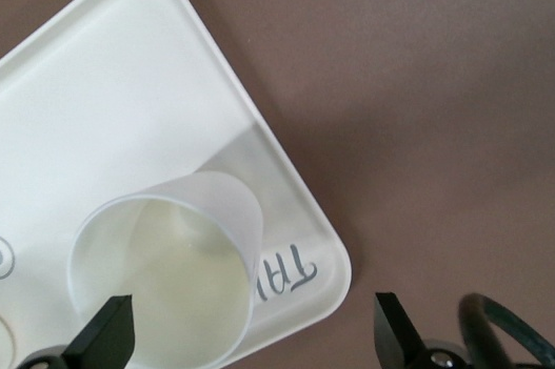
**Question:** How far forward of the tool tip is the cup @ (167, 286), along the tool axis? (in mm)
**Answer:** Something like 40 mm.

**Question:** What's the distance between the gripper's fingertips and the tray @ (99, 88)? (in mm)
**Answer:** 151 mm, roughly.

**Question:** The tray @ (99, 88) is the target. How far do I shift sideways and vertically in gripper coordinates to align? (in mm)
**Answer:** It's 92 mm left and 87 mm up.

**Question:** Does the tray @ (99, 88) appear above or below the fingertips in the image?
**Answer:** The tray @ (99, 88) appears above the fingertips in the image.

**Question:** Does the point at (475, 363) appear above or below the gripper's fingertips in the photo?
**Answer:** In the photo, the point at (475, 363) is below the gripper's fingertips.

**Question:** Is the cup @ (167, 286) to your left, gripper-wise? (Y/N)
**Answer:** Y.

